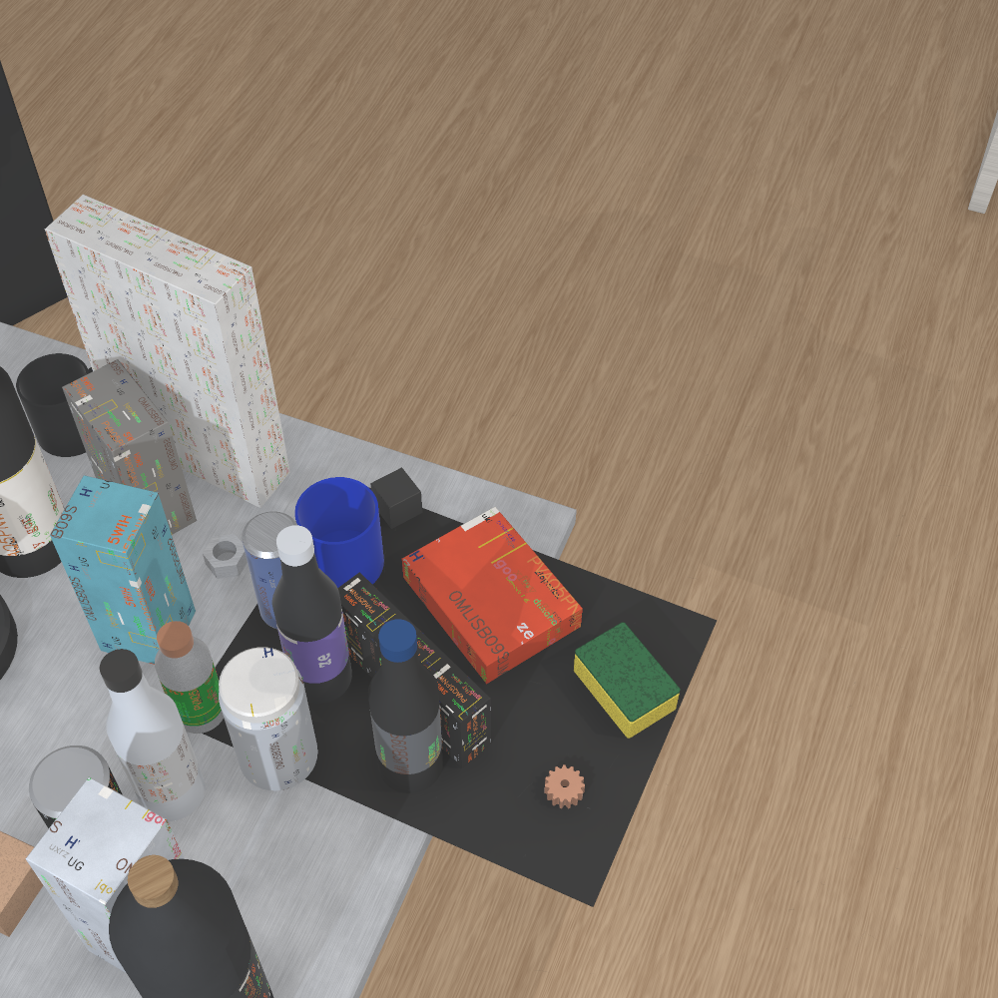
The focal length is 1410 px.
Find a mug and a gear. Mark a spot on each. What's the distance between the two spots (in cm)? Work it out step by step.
Mug: at (48, 390), depth ≈ 153.0 cm
Gear: at (562, 792), depth ≈ 127.5 cm
Gap in the image plane ≈ 66.8 cm
Depth gap = 153.0 - 127.5 = 25.5 cm
Total distance = sqrt(gap in the image plane^2 + depth gap^2) = sqrt(66.8^2 + 25.5^2) = 71.5 cm
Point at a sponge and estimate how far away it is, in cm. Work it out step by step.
Location: (626, 680)
Edge pixels: (594, 638), (658, 719)
Apparent size = sqrt((658 - 594)^2 + (719 - 638)^2) = 103 px
Physical size ≈ 9.6 cm
Depth = focal length * physical size / apparent size = 1410 * 9.6 / 103 = 131.4 cm
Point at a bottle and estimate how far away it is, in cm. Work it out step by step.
Location: (310, 619)
Edge pixels: (275, 621), (342, 607)
Apparent size = sqrt((342 - 275)^2 + (621 - 607)^2) = 68 px
Physical size ≈ 5.9 cm
Depth = focal length * physical size / apparent size = 1410 * 5.9 / 68 = 122.3 cm
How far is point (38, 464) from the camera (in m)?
1.342
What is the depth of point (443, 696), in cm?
124.5
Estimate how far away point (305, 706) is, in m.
1.223
